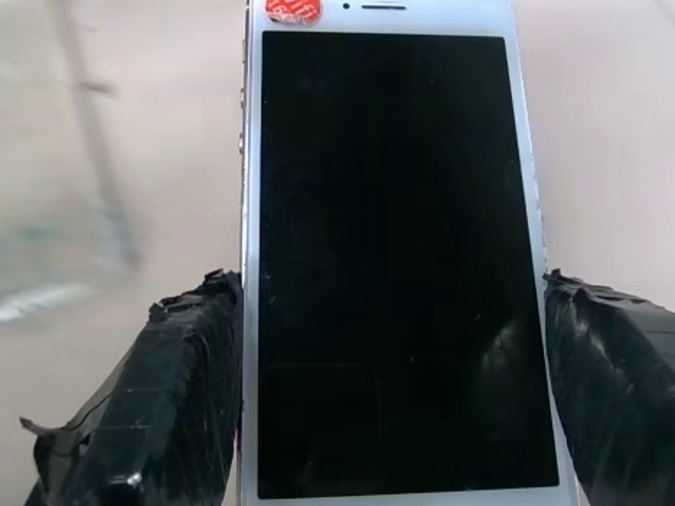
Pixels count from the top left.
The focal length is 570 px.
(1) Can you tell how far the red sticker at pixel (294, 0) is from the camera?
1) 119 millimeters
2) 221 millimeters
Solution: 1
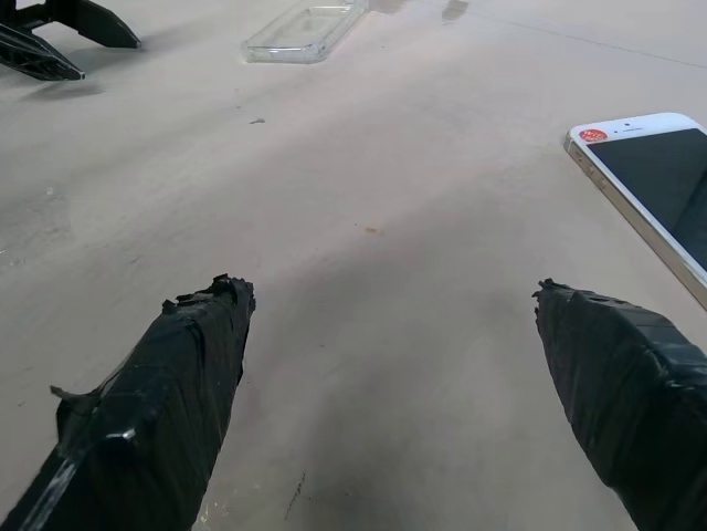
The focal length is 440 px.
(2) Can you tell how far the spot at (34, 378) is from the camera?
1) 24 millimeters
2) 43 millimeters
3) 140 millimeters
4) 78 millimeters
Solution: 3
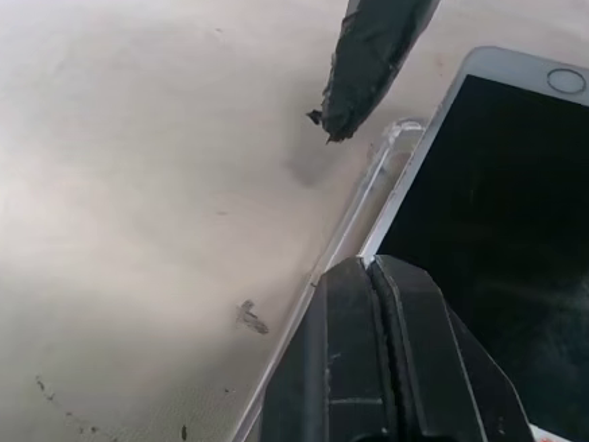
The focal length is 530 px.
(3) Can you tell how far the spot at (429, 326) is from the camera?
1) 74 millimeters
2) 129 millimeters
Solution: 1
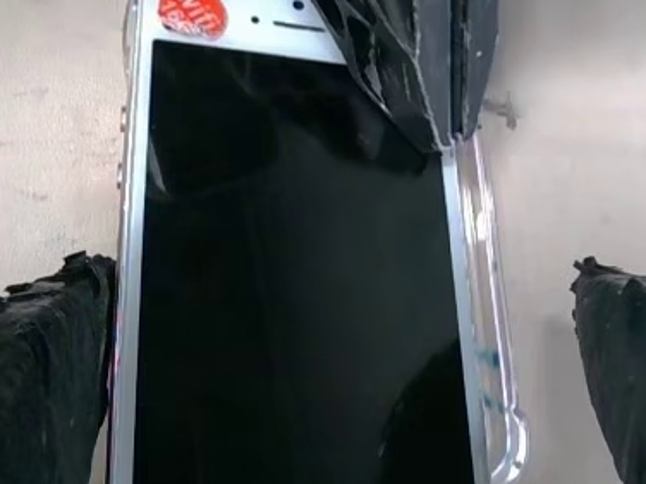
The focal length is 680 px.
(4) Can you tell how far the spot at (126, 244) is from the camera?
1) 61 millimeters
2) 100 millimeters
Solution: 2
